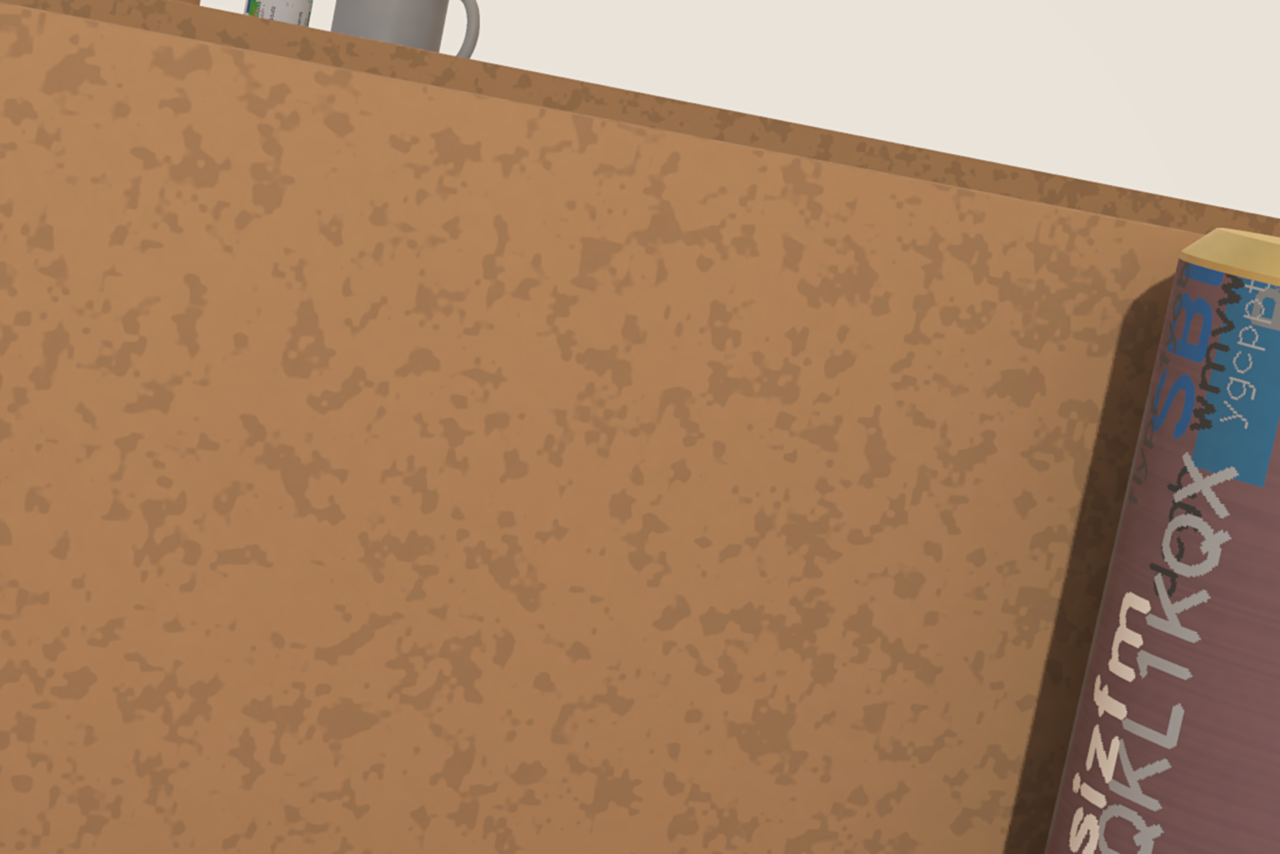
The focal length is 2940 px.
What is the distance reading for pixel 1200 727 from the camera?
37.5 centimetres

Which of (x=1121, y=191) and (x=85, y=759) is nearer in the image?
(x=85, y=759)

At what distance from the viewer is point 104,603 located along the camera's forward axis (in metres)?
0.38

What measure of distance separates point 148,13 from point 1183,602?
0.31 m

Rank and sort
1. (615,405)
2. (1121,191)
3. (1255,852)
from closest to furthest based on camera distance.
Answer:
(1255,852) < (615,405) < (1121,191)

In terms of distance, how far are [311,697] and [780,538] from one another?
69mm

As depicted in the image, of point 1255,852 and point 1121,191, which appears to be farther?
point 1121,191

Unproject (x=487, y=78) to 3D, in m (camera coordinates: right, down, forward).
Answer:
(-0.033, -0.076, 0.641)

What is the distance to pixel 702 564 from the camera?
15.96 inches

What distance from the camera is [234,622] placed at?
38.7cm

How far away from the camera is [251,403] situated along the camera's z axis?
382 mm

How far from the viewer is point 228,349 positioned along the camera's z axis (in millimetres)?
380

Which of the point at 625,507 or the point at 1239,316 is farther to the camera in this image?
the point at 625,507

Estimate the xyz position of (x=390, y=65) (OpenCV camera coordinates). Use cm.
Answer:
(-5.4, -7.8, 63.4)

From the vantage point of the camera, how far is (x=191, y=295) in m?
0.38

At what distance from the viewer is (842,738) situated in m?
0.42

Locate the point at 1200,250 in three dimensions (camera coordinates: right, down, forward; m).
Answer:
(0.074, -0.023, 0.388)

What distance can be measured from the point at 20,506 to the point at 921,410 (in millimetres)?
125

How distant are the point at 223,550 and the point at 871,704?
0.10 metres

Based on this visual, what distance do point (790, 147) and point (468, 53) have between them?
1520 mm

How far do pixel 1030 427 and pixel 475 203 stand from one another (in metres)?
0.09

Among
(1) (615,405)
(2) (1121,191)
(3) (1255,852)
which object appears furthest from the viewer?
(2) (1121,191)

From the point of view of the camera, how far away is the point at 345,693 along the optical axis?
0.39m
